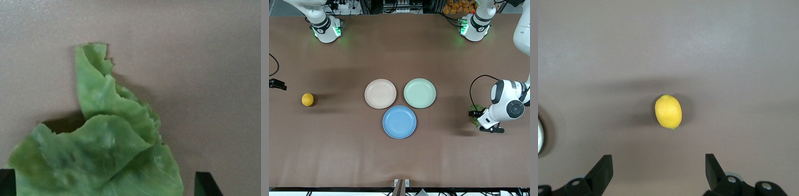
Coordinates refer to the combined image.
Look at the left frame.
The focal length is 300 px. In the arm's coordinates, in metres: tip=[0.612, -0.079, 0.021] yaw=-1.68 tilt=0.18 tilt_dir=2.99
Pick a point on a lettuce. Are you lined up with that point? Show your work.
Lettuce: at (99, 182)
Going straight down, the gripper lands at: (107, 172)
Offset right in the picture ≈ -0.005 m
Offset up in the picture ≈ -0.006 m
Picture right, in the arm's axes = (cos(yaw), sin(yaw)) = (cos(-1.68), sin(-1.68)) = (-0.109, -0.994)
Picture up, in the arm's axes = (-sin(yaw), cos(yaw)) = (0.994, -0.109)
Move = offset right × picture right + offset up × picture up = -0.005 × (-0.109, -0.994) + (-0.006) × (0.994, -0.109) = (-0.005, 0.006) m
New position = tip + move = (0.612, -0.079) + (-0.005, 0.006) = (0.607, -0.073) m
Distance to move = √((-0.005)² + 0.006²) = 0.008 m
Lined up (within 0.02 m)? 0.008 < 0.02, so yes
